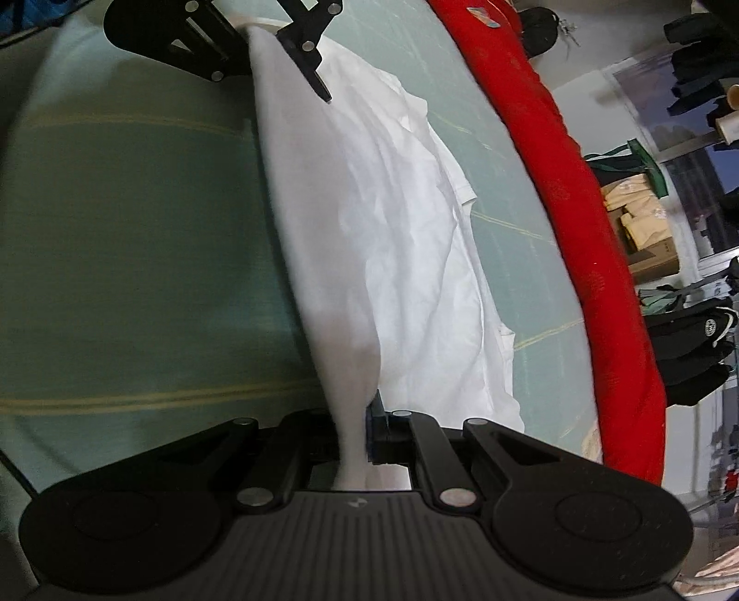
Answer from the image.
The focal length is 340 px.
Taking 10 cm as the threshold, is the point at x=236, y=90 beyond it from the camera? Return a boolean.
True

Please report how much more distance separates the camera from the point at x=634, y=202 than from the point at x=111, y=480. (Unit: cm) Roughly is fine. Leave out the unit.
113

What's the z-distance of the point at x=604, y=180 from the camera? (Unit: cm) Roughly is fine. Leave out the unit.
129

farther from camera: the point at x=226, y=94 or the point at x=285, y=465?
point at x=226, y=94

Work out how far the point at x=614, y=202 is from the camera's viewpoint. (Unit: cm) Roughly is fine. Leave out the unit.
127

